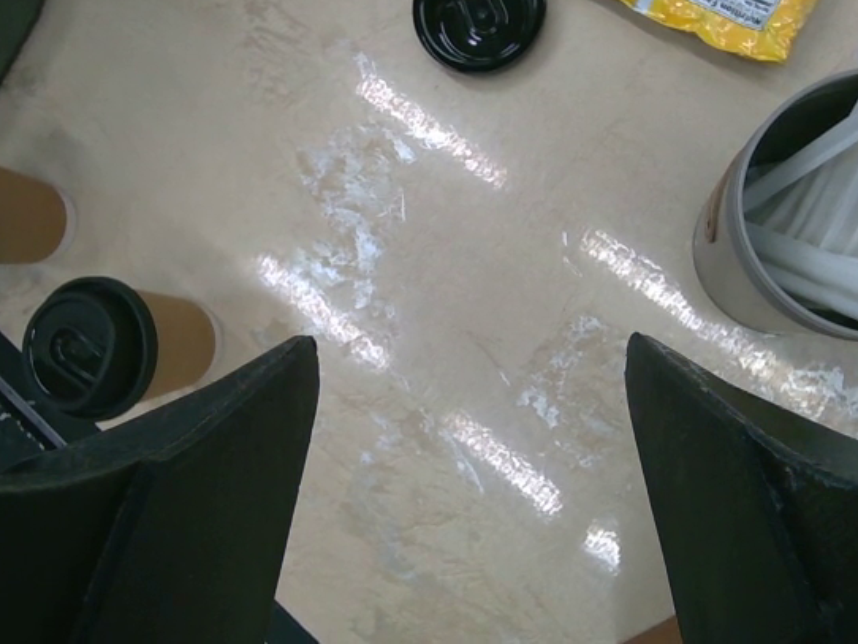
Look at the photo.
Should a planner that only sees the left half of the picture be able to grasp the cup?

yes

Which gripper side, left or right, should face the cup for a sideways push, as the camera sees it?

left

